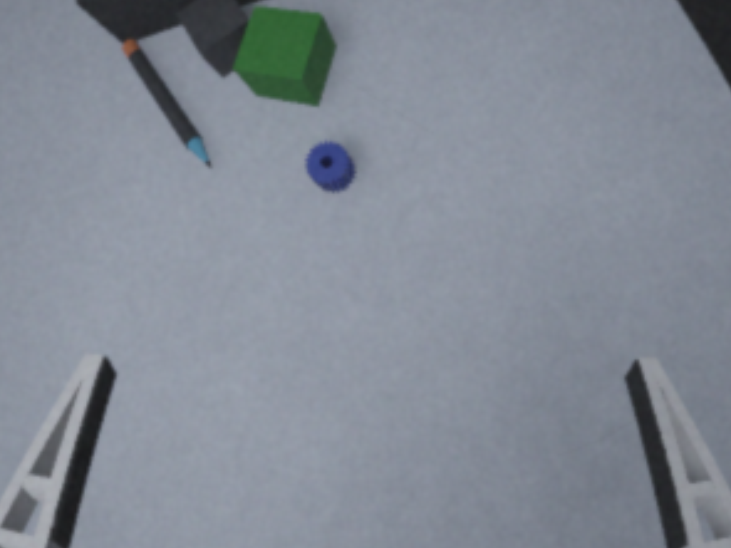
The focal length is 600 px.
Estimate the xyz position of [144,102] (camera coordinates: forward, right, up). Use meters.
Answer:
(0.325, -0.131, 0.099)

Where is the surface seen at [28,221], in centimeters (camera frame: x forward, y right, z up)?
(33.2, -21.1, 2.9)

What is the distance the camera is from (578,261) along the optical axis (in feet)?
0.917

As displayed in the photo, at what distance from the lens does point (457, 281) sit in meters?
0.288

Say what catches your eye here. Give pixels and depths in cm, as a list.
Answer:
- pen (164, 100): 31.1 cm
- block (216, 28): 28.6 cm
- cube (286, 55): 27.4 cm
- gear (338, 172): 28.0 cm

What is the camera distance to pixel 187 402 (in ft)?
0.997

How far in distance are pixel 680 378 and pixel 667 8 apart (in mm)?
201

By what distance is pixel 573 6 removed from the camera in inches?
11.44

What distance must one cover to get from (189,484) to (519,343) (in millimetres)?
187

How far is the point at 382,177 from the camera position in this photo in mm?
299

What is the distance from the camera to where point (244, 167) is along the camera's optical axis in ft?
1.020

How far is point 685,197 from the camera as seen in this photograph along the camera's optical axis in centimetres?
27.3

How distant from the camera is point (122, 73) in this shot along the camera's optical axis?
1.084 ft
